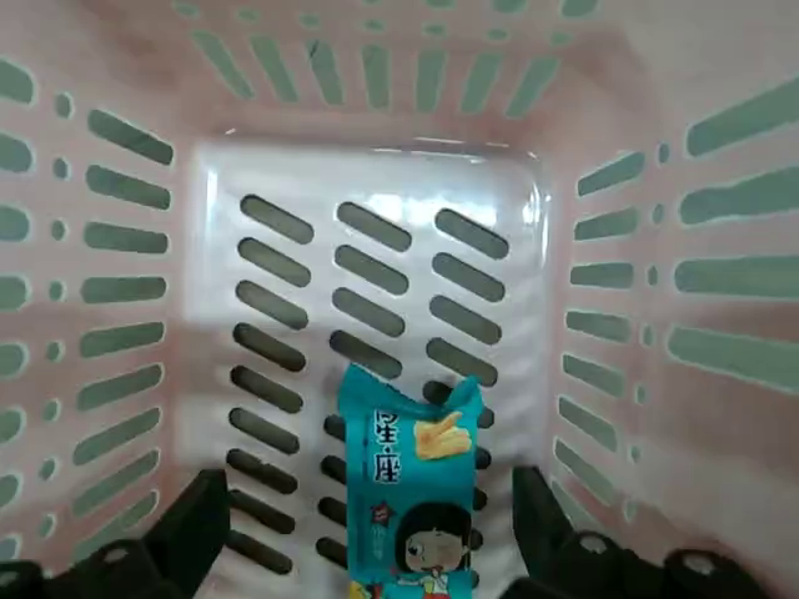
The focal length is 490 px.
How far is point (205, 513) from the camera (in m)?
0.127
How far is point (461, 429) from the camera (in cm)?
17.2
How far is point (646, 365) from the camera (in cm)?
13.2
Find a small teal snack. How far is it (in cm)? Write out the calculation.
Position in the image: (411, 488)
Edge pixels: (347, 481), (475, 481)
Size in the image = 475 − 347 = 128 px
Real size ≈ 4.6 cm
Depth = focal length × real size ÷ size in the image = 490 × 4.6 ÷ 128 = 17.6 cm
